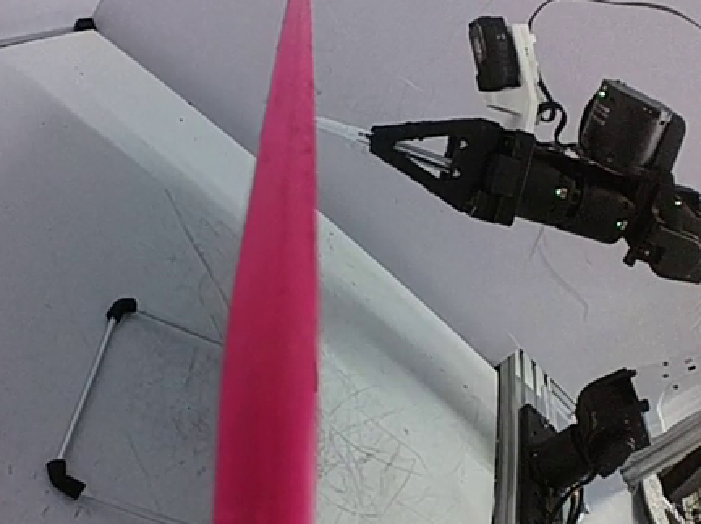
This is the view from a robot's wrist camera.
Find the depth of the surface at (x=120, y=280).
Looking through the camera, the surface at (x=120, y=280) is about 388 mm away.
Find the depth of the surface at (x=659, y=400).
Looking through the camera, the surface at (x=659, y=400) is about 505 mm away.
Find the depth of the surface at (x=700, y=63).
Looking through the camera, the surface at (x=700, y=63) is about 543 mm away.
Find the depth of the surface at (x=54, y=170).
Looking through the camera, the surface at (x=54, y=170) is about 415 mm away.
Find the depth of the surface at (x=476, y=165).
Looking through the camera, the surface at (x=476, y=165) is about 374 mm away.
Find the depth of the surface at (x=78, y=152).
Looking through the camera, the surface at (x=78, y=152) is about 449 mm away.
